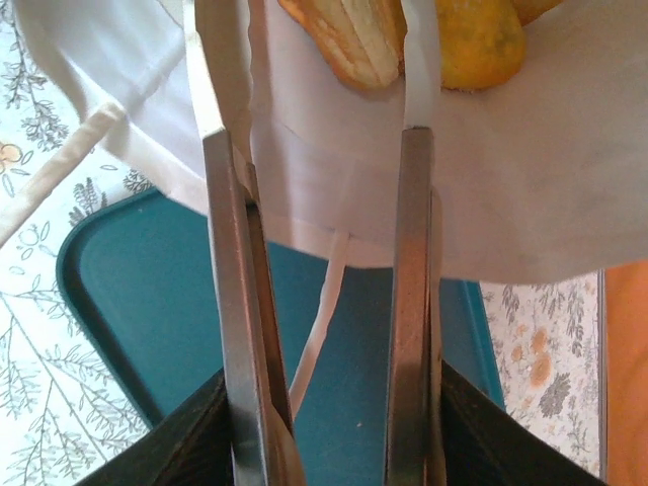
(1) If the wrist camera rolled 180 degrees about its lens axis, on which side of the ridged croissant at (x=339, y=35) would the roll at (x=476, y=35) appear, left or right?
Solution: left
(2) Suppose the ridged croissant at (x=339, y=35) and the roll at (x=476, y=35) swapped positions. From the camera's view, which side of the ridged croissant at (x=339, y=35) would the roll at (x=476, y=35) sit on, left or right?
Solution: left
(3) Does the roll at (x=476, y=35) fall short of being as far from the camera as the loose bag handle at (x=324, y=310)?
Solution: yes
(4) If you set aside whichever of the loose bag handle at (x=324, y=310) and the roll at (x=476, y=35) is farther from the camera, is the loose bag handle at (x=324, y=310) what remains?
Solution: no
